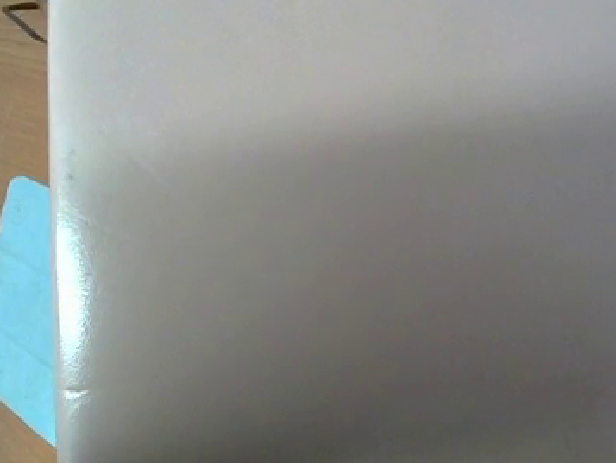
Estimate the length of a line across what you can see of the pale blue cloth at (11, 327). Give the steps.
Actual span: about 15.0 cm
Edges: (11, 182), (11, 408)
Span in the image = 408 - 182 = 226 px
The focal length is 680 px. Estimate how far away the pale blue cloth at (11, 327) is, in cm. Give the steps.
Depth = focal length * actual span / span in the image = 680 * 15.0 / 226 = 45.1 cm
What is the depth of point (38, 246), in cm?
42.4
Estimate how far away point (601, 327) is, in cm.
7.3
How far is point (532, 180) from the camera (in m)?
0.068
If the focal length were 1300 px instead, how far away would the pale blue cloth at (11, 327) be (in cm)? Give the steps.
Depth = focal length * actual span / span in the image = 1300 * 15.0 / 226 = 86.3 cm
